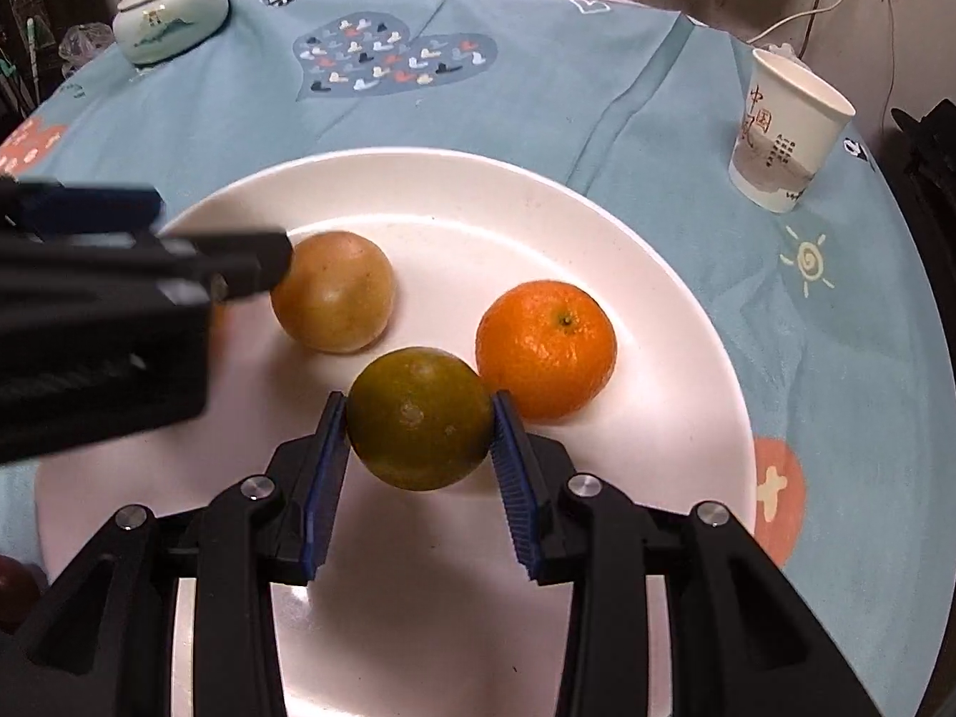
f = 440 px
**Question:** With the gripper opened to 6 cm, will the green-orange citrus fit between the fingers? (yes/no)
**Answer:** Yes

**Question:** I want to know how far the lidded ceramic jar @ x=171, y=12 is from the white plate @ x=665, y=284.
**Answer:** 47.7 cm

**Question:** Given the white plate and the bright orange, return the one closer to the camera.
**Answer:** The bright orange

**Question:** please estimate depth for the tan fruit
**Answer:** 14.6 cm

